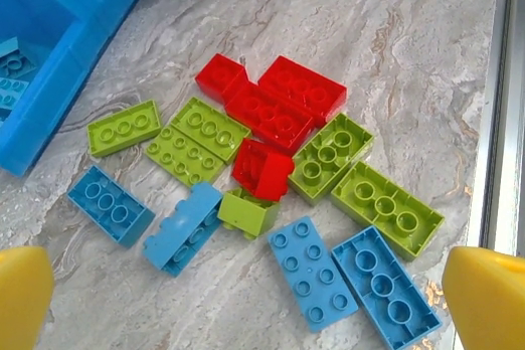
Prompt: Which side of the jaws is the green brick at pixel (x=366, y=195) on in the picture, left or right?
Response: right

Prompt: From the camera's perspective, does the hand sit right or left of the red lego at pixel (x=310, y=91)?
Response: left

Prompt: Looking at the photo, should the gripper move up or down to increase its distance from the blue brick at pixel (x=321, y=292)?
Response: up

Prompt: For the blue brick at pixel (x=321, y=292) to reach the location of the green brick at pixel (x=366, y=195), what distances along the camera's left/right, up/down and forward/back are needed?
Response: right by 37 millimetres, up by 53 millimetres, forward by 32 millimetres

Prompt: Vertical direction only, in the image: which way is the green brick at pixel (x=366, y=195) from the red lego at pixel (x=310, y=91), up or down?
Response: down

